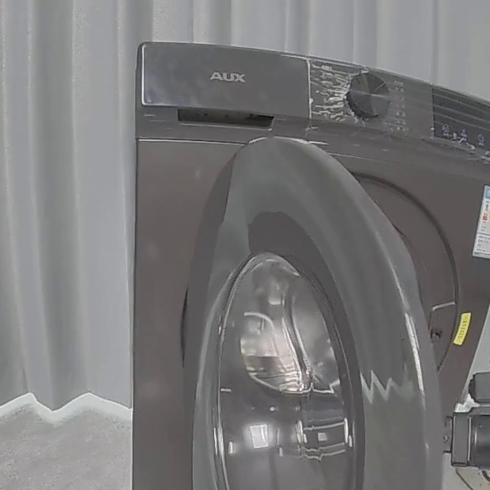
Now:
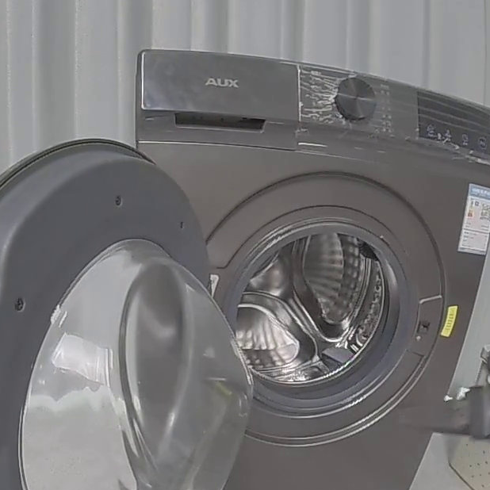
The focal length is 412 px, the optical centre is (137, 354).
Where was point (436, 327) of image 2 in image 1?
[449, 334]
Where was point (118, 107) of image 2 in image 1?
[118, 105]
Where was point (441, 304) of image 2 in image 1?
[454, 311]
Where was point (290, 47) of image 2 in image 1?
[296, 44]
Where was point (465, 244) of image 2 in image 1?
[480, 249]
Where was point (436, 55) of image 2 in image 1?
[443, 53]
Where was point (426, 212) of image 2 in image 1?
[441, 215]
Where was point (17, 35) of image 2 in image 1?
[13, 31]
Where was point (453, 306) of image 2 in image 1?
[467, 313]
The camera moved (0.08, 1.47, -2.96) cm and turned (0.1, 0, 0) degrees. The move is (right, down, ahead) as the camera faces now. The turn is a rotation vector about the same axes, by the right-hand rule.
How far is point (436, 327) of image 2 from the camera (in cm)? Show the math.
Match in image 1: (449, 334)
Lens distortion: too large to triangulate
Depth ≈ 60.3 cm
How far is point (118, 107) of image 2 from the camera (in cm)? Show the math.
Match in image 1: (118, 105)
Lens distortion: too large to triangulate
Depth ≈ 89.7 cm
